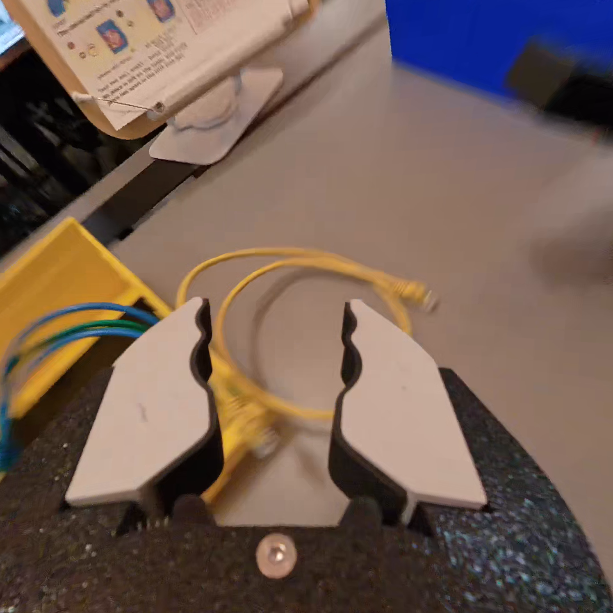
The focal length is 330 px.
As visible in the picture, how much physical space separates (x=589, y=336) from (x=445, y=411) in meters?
0.259

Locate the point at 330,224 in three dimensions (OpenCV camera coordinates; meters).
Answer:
(0.024, -0.091, 0.385)

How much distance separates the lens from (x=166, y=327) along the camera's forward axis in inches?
4.05

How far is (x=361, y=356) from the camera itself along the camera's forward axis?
0.313 feet

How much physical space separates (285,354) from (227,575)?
0.894ft

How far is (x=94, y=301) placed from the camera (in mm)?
390

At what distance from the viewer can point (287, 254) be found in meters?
0.376

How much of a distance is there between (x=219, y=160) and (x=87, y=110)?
0.567ft

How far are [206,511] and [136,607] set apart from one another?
16 millimetres

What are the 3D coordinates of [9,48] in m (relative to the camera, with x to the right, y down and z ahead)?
(-0.985, -0.848, 1.068)

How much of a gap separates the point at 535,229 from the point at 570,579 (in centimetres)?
33.7

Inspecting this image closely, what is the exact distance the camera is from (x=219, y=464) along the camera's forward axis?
74mm

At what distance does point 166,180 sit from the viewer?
510 mm

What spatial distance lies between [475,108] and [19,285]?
549 millimetres

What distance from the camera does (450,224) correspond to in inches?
13.71

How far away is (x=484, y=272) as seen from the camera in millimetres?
314

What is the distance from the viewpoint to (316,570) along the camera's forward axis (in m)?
0.045

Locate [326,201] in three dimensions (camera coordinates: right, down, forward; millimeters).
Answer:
(21, -123, 406)
